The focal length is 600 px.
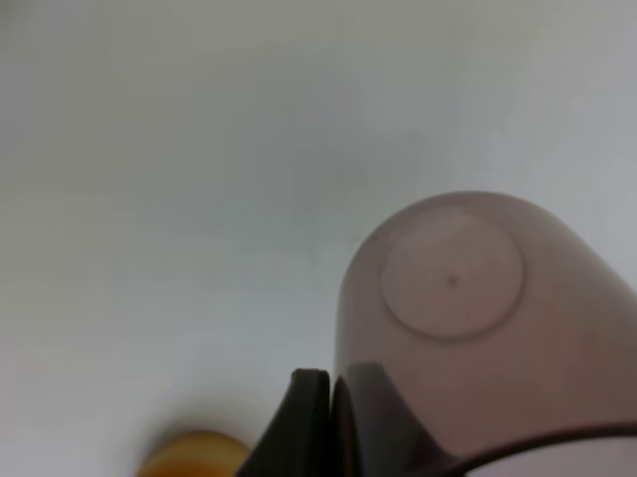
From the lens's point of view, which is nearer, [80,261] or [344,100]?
[344,100]

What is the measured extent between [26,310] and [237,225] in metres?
0.101

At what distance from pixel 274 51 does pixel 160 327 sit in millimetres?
123

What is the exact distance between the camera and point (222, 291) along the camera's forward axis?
9.85 inches

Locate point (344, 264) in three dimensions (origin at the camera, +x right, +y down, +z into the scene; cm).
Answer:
(0.8, 0.9, 24.4)

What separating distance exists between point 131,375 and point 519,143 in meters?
0.187

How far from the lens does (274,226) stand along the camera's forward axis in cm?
24.1

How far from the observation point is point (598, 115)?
0.223 meters

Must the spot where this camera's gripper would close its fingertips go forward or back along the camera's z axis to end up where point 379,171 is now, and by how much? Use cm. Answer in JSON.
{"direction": "forward", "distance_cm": 10.9}

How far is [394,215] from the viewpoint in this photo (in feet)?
0.775

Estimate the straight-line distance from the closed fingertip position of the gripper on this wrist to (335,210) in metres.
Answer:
0.122

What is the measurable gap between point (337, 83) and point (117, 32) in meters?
0.083

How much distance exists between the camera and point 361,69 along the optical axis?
0.730 feet

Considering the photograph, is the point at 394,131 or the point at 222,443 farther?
the point at 222,443

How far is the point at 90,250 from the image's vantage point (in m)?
0.250

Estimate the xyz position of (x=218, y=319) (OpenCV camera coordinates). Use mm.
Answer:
(-44, 32, 254)

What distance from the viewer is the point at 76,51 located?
0.227m

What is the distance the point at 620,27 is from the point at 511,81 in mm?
41

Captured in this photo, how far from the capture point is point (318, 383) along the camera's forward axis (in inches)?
4.37

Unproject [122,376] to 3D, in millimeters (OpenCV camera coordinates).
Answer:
(-88, 58, 266)

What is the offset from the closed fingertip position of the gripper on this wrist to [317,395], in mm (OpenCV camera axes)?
(-5, -4, -19)

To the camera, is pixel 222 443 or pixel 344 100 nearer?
pixel 344 100

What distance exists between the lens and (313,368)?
25.7cm

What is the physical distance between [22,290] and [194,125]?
0.344 ft

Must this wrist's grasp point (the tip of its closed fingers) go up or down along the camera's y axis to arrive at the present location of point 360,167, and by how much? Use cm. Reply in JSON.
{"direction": "up", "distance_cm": 5.9}
